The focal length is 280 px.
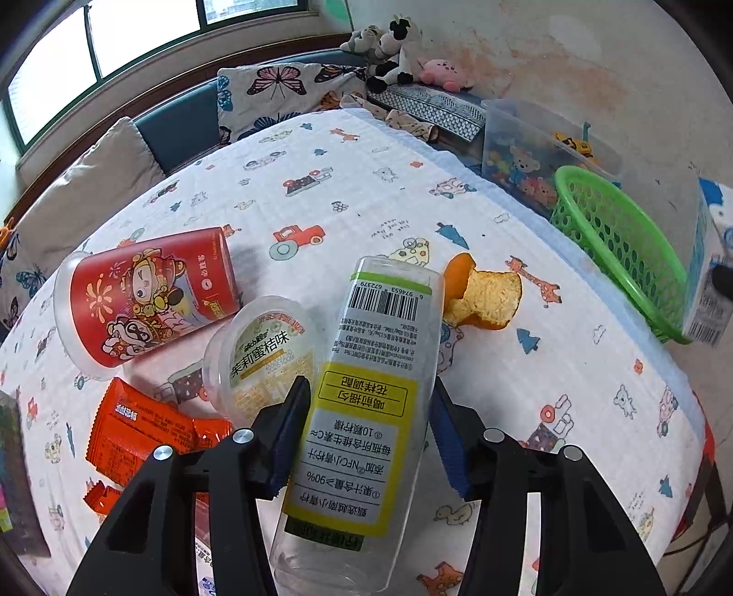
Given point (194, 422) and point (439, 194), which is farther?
point (439, 194)

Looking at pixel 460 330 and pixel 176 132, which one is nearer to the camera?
pixel 460 330

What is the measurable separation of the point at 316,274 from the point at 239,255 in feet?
0.23

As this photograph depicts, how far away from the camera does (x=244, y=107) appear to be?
714 millimetres

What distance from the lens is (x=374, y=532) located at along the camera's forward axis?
0.230 feet

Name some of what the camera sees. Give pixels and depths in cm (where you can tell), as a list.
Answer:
- clear toy bin (536, 155)
- tabletop (320, 183): 25.1 cm

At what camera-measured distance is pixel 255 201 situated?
0.24 metres

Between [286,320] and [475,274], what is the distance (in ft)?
0.35

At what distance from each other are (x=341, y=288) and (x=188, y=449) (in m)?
0.13

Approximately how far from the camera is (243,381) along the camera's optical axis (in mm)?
116

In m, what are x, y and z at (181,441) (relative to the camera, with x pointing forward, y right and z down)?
(0.112, -0.095, 0.066)

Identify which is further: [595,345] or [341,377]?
[595,345]

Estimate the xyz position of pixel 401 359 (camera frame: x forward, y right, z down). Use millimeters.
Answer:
(101, 13, 17)

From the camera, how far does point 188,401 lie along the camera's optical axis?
14.3 cm

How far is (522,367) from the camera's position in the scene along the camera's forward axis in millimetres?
150

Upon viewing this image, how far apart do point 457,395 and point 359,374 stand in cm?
7.5

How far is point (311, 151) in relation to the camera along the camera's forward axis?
292mm

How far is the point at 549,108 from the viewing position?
0.62m
